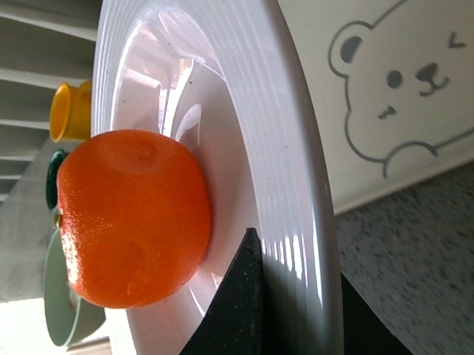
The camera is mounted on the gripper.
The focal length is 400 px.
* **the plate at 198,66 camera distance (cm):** 16
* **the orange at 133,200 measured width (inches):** 2
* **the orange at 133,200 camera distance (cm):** 14
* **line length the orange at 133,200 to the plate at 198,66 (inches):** 2
